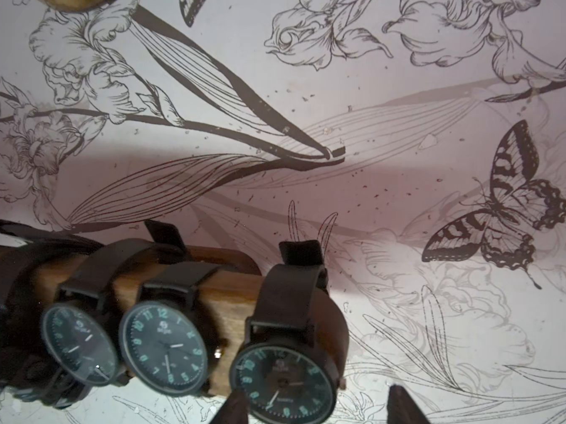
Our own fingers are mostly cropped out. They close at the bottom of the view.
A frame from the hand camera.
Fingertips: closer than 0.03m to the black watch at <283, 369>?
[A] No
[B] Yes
[B]
